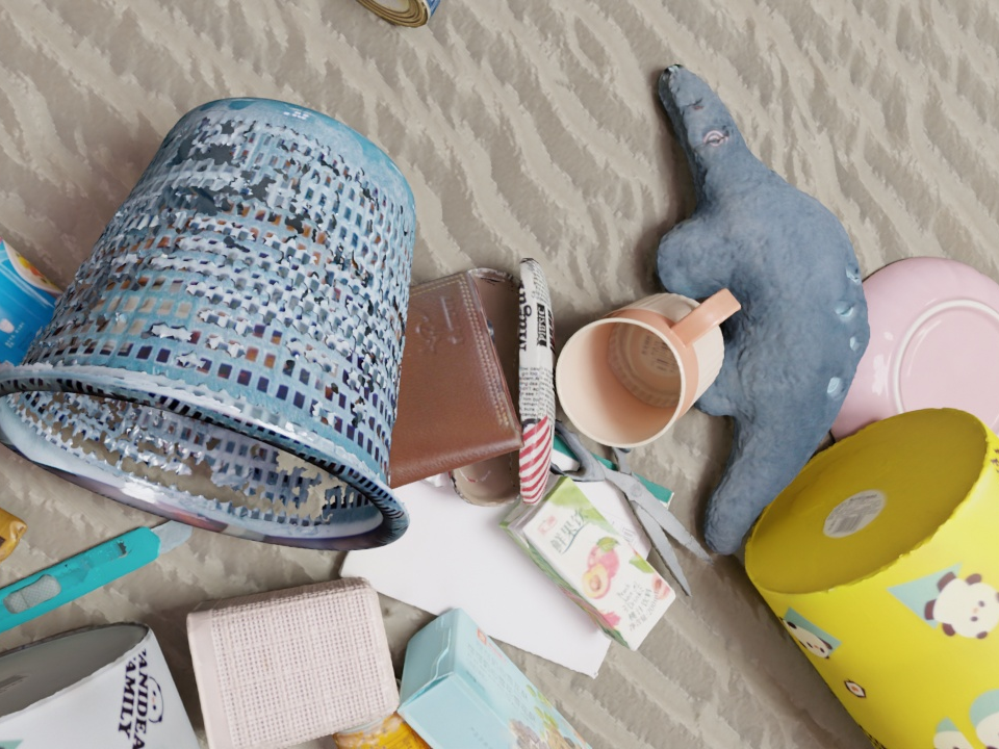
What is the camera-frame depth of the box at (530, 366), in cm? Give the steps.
Edge pixels: (543, 270), (469, 503)
Actual span across the line of sight ≈ 15.9 cm
Span in pixels = √((543 - 469)² + (503 - 270)²) = 244 px
Focal length ≈ 950 px
Depth = focal length · actual span / span in pixels = 950 · 15.9 / 244 = 61.9 cm
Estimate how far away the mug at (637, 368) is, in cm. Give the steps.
Edge pixels: (557, 398), (740, 306)
Actual span across the line of sight ≈ 13.3 cm
Span in pixels = √((740 - 557)² + (398 - 306)²) = 205 px
Depth = focal length · actual span / span in pixels = 950 · 13.3 / 205 = 61.6 cm
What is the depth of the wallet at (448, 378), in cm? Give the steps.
Edge pixels: (454, 272), (454, 469)
Actual span across the line of sight ≈ 12.4 cm
Span in pixels = 469 - 272 = 197 px
Depth = focal length · actual span / span in pixels = 950 · 12.4 / 197 = 59.8 cm
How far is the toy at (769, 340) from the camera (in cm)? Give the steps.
Edge pixels: (667, 65), (750, 529)
Actual span across the line of sight ≈ 33.5 cm
Span in pixels = √((750 - 667)² + (529 - 65)²) = 471 px
Depth = focal length · actual span / span in pixels = 950 · 33.5 / 471 = 67.6 cm
